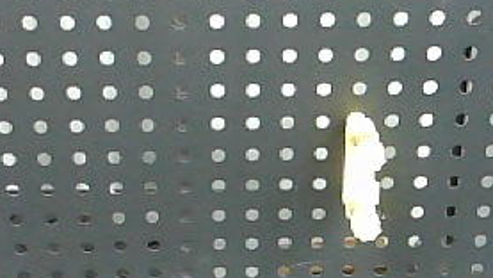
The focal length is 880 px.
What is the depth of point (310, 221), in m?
0.418
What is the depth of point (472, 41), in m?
0.381
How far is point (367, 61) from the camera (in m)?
0.383
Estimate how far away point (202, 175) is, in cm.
40.7
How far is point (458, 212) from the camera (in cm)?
41.6
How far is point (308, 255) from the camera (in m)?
0.427
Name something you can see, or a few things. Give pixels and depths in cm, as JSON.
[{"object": "yellow terminal block", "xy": [362, 189], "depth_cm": 36.7}, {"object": "black perforated pegboard panel", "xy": [80, 184], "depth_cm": 40.5}]
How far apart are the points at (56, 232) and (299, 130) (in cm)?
12.5
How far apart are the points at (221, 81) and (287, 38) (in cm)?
3.4
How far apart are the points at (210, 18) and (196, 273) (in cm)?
12.7
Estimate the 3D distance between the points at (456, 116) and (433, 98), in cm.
1.4
